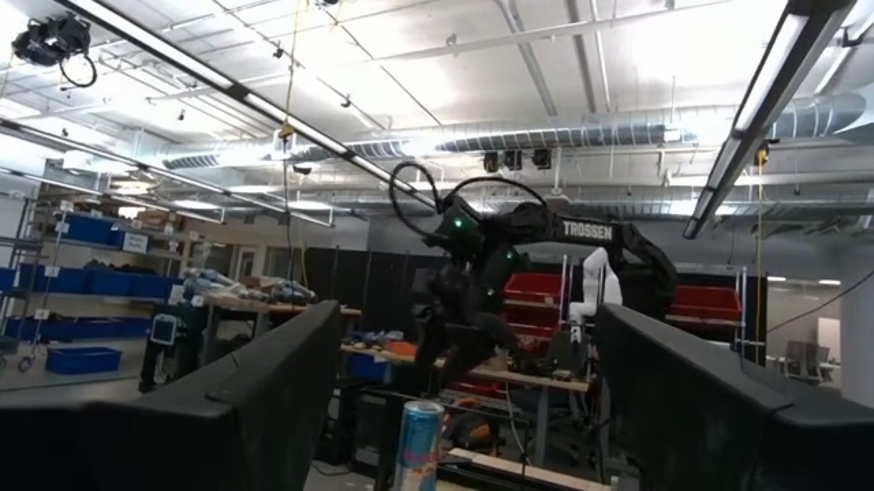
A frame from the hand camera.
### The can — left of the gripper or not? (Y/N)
Y.

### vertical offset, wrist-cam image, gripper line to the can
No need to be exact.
Down 30 cm.

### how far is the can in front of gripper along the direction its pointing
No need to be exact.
32 cm.

